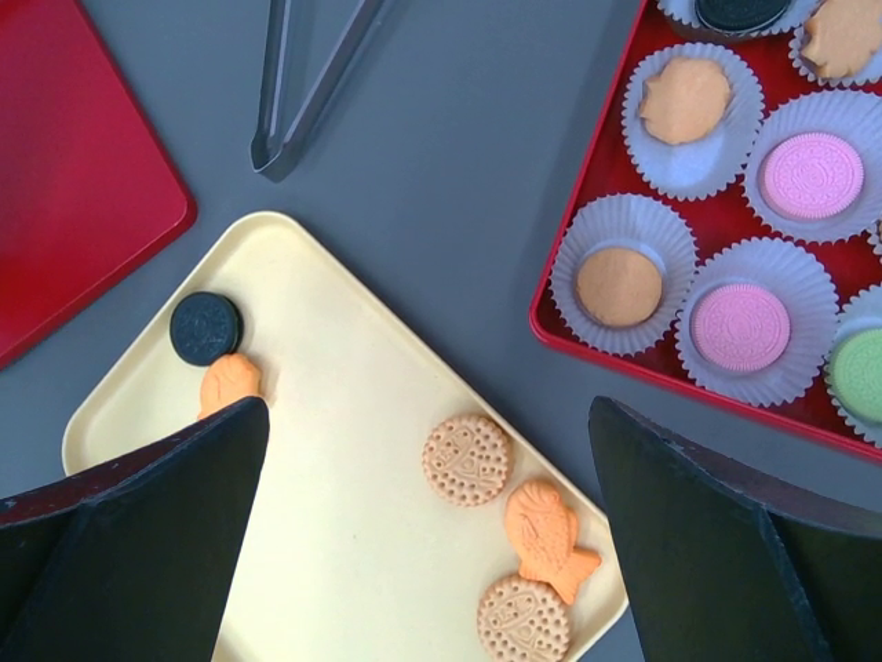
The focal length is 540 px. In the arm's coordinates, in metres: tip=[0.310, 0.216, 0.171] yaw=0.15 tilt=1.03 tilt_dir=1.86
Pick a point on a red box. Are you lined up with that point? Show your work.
Red box: at (721, 219)
Where the gripper would land if lowered vertically: (491, 412)
Gap right in the picture ≈ 0.122 m
Gap up in the picture ≈ 0.101 m
Picture right, in the arm's axes = (cos(yaw), sin(yaw)) = (cos(0.15), sin(0.15)) = (0.989, 0.149)
Picture up, in the arm's axes = (-sin(yaw), cos(yaw)) = (-0.149, 0.989)
Move = gap right × picture right + gap up × picture up = 0.122 × (0.989, 0.149) + 0.101 × (-0.149, 0.989) = (0.106, 0.118) m
Goal = tip + move = (0.310, 0.216) + (0.106, 0.118) = (0.416, 0.334) m
Distance to move = √(0.106² + 0.118²) = 0.159 m
Lined up (within 0.02 m)? 0.159 ≥ 0.02, so no
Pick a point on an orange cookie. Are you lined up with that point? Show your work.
Orange cookie: at (540, 524)
Where the gripper would land if lowered vertically: (491, 412)
Gap right in the picture ≈ 0.026 m
Gap up in the picture ≈ -0.056 m
Picture right, in the arm's axes = (cos(yaw), sin(yaw)) = (cos(0.15), sin(0.15)) = (0.989, 0.149)
Picture up, in the arm's axes = (-sin(yaw), cos(yaw)) = (-0.149, 0.989)
Move = gap right × picture right + gap up × picture up = 0.026 × (0.989, 0.149) + (-0.056) × (-0.149, 0.989) = (0.034, -0.052) m
Goal = tip + move = (0.310, 0.216) + (0.034, -0.052) = (0.344, 0.164) m
Distance to move = √(0.034² + (-0.052)²) = 0.062 m
Lined up (within 0.02 m)? 0.062 ≥ 0.02, so no
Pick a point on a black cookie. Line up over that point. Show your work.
Black cookie: at (207, 320)
Where the gripper would land if lowered vertically: (491, 412)
Gap right in the picture ≈ -0.175 m
Gap up in the picture ≈ 0.054 m
Picture right, in the arm's axes = (cos(yaw), sin(yaw)) = (cos(0.15), sin(0.15)) = (0.989, 0.149)
Picture up, in the arm's axes = (-sin(yaw), cos(yaw)) = (-0.149, 0.989)
Move = gap right × picture right + gap up × picture up = -0.175 × (0.989, 0.149) + 0.054 × (-0.149, 0.989) = (-0.181, 0.027) m
Goal = tip + move = (0.310, 0.216) + (-0.181, 0.027) = (0.129, 0.243) m
Distance to move = √((-0.181)² + 0.027²) = 0.183 m
Lined up already (within 0.02 m)? 0.183 ≥ 0.02, so no
